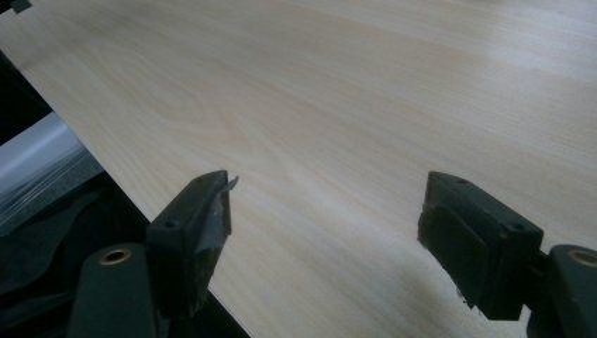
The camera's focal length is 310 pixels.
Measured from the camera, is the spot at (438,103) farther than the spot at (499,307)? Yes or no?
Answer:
yes
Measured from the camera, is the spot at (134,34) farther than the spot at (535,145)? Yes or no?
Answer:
yes
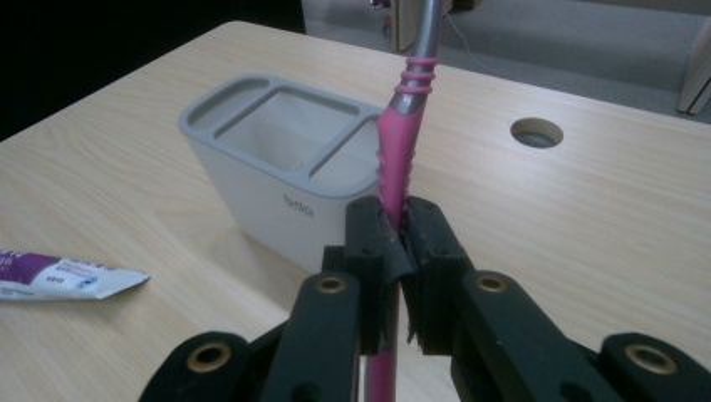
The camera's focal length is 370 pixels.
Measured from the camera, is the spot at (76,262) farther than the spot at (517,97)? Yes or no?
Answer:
no
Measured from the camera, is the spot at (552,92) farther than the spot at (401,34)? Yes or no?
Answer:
no
